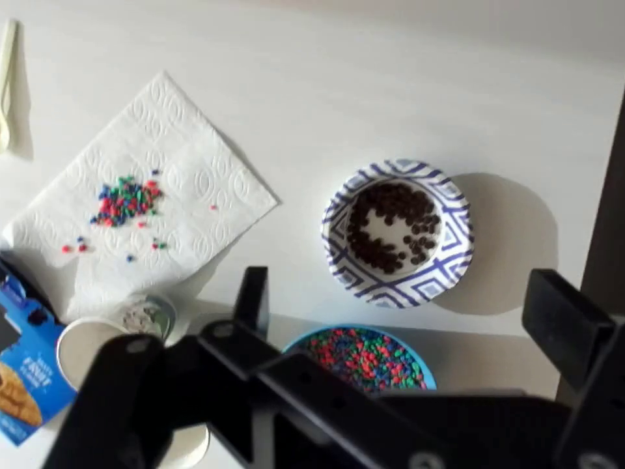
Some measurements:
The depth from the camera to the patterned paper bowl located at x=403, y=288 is 487 mm.
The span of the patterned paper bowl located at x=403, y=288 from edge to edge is 140 mm.
